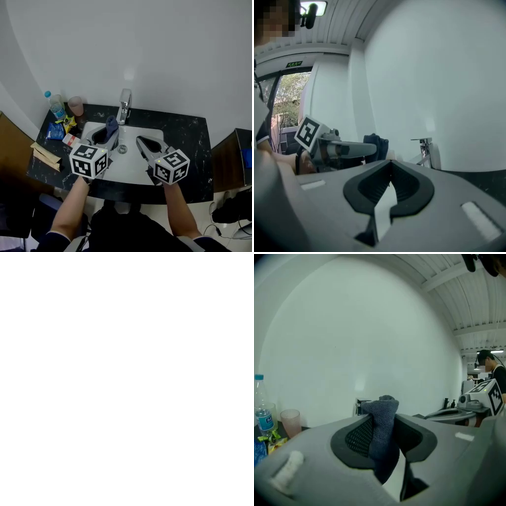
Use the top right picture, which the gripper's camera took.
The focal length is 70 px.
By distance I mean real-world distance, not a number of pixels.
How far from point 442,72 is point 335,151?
0.45 m

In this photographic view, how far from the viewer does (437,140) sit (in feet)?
0.90

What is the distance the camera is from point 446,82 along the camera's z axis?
0.20 meters

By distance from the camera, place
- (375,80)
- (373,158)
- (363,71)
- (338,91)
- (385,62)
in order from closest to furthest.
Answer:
(373,158)
(385,62)
(375,80)
(363,71)
(338,91)

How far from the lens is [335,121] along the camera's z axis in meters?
0.87

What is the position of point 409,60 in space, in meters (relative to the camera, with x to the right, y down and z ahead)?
(0.161, -0.390, 0.331)

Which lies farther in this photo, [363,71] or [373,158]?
[363,71]

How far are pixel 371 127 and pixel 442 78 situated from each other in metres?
0.66

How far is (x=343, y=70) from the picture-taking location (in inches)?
40.57

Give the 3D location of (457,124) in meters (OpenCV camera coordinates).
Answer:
(0.291, -0.003, 0.195)

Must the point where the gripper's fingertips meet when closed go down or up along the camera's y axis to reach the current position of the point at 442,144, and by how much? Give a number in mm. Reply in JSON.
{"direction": "down", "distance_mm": 32}

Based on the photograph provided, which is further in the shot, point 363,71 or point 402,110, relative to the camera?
point 363,71

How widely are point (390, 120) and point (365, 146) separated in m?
0.41

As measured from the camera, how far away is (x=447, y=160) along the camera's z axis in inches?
9.15

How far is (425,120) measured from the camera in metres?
0.32

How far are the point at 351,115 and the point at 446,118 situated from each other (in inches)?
30.81

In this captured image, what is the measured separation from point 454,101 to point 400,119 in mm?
311

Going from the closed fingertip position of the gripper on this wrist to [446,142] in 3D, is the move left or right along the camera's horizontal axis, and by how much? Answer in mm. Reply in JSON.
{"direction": "right", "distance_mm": 270}

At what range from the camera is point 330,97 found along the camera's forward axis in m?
0.90

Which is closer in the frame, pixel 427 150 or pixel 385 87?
pixel 427 150

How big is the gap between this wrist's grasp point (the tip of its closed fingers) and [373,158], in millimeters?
64

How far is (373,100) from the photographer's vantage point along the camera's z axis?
74.8cm

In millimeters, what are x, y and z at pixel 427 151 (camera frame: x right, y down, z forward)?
(183, 101, 244)

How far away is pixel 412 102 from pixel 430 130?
0.17m

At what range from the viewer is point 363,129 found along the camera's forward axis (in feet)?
2.30

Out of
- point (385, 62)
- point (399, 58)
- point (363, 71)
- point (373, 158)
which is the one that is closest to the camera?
point (373, 158)

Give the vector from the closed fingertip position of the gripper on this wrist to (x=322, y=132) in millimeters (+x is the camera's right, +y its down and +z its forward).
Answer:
(-129, -36, 30)
